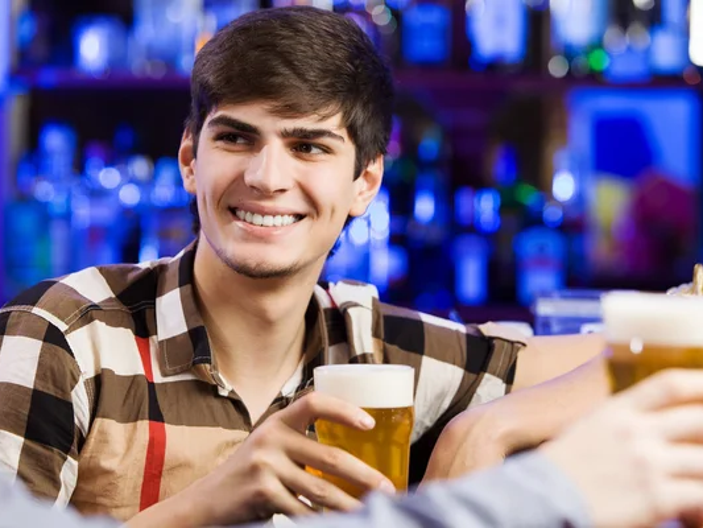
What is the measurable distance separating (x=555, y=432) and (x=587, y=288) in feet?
7.42

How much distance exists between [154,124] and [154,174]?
0.65ft

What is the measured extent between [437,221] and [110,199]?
1.03m

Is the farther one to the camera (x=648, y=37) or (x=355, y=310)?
(x=648, y=37)

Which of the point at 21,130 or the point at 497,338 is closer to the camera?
the point at 497,338

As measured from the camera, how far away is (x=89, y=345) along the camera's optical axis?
60.9 inches

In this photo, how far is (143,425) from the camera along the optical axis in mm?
1558

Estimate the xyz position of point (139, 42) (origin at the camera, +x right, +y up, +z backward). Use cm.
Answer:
(-68, 70, -344)

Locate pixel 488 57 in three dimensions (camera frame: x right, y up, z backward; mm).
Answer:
(440, 663, -3454)

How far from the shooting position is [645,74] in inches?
135

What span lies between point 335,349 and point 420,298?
64.3 inches

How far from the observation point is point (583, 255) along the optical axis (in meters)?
3.54

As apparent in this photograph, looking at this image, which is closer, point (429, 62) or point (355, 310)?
point (355, 310)

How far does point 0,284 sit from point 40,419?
2.04 meters

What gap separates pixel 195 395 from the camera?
5.30 feet

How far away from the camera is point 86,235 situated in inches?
132

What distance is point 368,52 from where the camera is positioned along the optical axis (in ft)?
5.97

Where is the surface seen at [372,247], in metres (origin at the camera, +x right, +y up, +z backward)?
(0.07, 0.05, -3.38)

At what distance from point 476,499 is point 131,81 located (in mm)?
2857

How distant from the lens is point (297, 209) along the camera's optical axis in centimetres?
166

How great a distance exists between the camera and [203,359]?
63.0 inches
